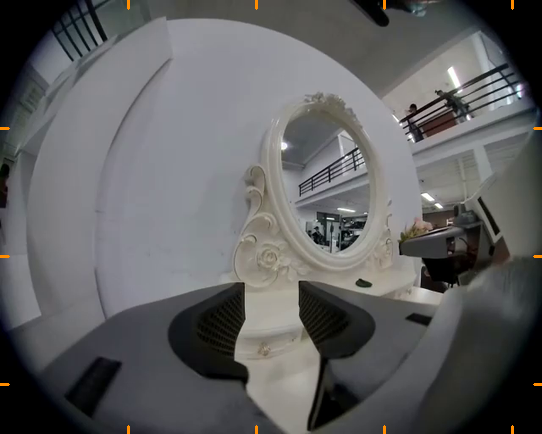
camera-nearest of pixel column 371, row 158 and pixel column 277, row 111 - Pixel column 277, row 111.
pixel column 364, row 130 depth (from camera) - 43.9 cm.
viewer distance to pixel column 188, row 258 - 30.3 cm.
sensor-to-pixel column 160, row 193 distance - 29.4 cm.
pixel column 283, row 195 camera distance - 32.6 cm.
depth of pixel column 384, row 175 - 46.1 cm.
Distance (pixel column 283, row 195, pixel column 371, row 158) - 50.6 cm.
